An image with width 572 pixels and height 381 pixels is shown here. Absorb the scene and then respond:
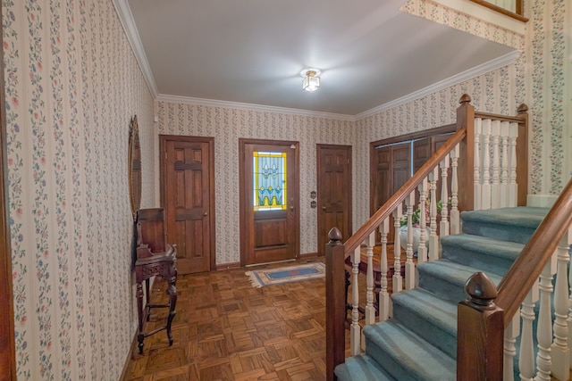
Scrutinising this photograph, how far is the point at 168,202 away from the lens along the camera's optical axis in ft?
12.3

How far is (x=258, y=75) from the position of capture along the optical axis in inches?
116

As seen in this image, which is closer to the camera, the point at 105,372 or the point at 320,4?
the point at 105,372

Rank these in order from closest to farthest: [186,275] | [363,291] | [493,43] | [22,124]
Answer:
1. [22,124]
2. [493,43]
3. [363,291]
4. [186,275]

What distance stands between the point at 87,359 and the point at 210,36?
2.27 metres

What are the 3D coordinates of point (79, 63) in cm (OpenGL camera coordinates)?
(-88, 54, -112)

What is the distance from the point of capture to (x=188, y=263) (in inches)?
151

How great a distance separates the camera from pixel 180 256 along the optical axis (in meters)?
3.81

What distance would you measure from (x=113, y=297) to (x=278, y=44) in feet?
7.51

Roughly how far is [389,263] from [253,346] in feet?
4.26

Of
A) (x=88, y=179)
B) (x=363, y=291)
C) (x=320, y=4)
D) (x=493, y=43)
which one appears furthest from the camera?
(x=363, y=291)

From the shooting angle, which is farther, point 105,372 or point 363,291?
point 363,291

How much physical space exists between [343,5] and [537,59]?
2.02 m

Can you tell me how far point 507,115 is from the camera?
2.58 meters

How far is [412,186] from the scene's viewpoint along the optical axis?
1.85 meters

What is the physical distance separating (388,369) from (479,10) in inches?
114

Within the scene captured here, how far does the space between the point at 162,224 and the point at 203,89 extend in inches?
76.4

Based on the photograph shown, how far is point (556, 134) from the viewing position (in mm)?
2342

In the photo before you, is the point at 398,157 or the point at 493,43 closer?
the point at 493,43

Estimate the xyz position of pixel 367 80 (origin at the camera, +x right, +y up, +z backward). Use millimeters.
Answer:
(987, 1327, -3164)

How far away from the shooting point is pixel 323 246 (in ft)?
15.3

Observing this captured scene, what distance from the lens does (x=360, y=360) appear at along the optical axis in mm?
1687

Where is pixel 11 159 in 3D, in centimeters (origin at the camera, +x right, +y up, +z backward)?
(-70, 8, -66)
